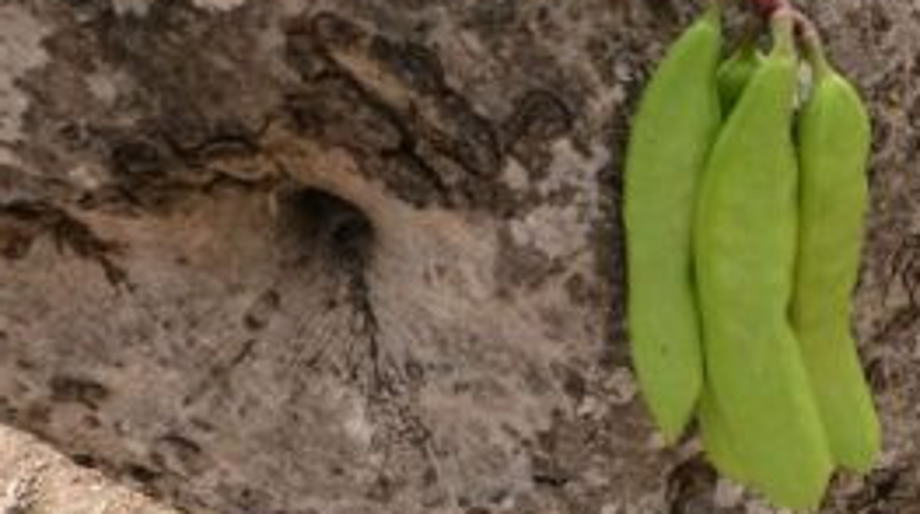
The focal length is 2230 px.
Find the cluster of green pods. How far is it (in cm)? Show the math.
Pixel: (750, 260)
Edges: (715, 12), (774, 505)
Apparent span = √((774 - 715)² + (505 - 12)²) = 497 px
True span ≈ 12.6 cm
Distance = focal length · true span / apparent span = 2230 · 12.6 / 497 = 56.5 cm
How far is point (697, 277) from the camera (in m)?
0.568
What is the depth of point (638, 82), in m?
0.573
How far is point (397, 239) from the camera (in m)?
0.597
